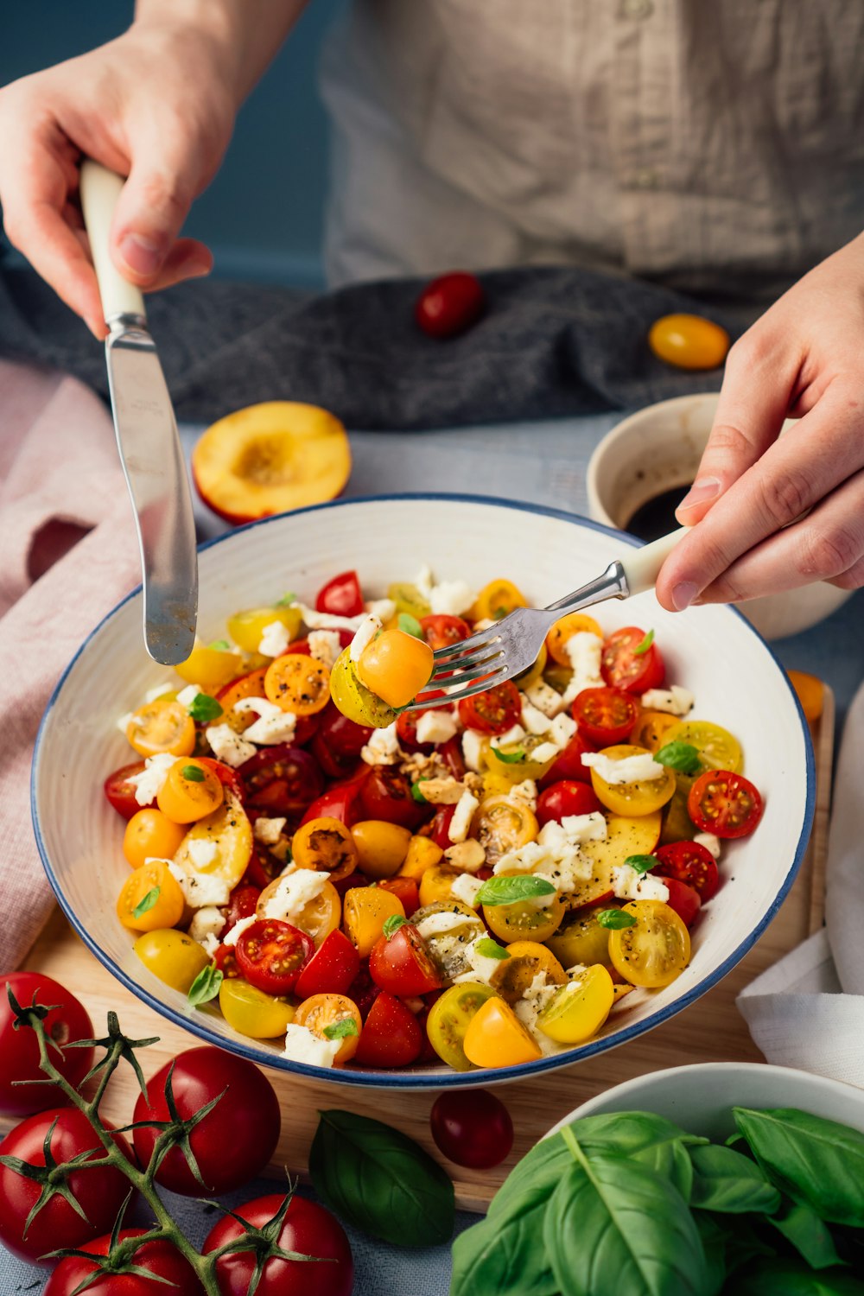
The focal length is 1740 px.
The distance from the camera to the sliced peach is 77.1 cm.
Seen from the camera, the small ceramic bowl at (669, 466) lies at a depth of 71.1 cm.
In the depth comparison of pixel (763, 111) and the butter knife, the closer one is the butter knife.
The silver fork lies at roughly 58.1 cm from the camera.
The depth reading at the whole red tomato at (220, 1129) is 52.8 cm.
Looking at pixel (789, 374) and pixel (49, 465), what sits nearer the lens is pixel (789, 374).
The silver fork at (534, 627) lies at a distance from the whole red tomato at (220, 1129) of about 18.9 cm.
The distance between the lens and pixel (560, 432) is 82.2 cm.
